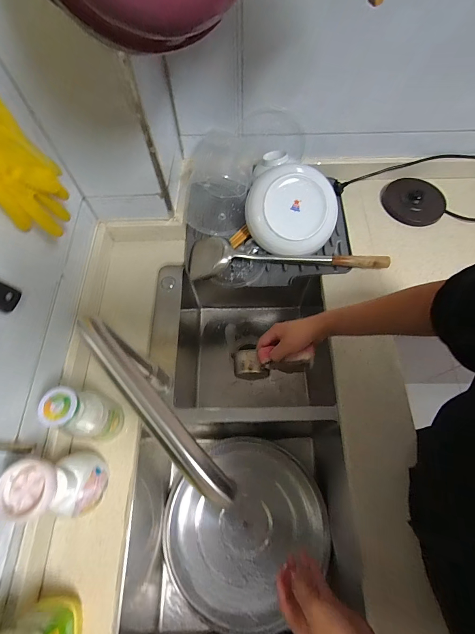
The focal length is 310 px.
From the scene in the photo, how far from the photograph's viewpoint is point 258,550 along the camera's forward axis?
624mm

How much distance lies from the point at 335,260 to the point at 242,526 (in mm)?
585

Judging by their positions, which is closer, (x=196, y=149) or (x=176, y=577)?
(x=176, y=577)

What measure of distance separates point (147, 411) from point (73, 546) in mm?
394

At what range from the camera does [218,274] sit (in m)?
0.664

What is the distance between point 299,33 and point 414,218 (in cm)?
44.5

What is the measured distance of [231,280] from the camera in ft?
2.173

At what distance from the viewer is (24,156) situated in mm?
352

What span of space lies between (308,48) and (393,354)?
1.801ft

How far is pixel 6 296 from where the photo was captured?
0.350 metres

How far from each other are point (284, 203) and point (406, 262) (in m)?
0.293

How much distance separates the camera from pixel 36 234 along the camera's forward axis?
1.541 feet

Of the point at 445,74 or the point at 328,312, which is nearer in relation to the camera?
the point at 328,312

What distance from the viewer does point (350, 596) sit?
0.524m

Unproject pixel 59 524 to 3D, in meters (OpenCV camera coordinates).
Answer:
(-0.275, 0.319, 0.482)

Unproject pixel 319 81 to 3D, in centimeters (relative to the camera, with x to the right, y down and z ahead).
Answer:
(15.6, -44.5, 59.1)

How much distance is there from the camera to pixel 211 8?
25.8 centimetres

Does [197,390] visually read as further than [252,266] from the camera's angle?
Yes

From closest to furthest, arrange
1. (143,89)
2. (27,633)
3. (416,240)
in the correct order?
(27,633) < (143,89) < (416,240)

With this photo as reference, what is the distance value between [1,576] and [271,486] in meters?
0.460

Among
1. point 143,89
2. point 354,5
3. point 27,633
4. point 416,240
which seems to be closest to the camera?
point 27,633

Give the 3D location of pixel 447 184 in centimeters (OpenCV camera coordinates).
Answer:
(52.7, -33.3, 78.4)

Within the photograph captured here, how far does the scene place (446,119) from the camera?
673 millimetres
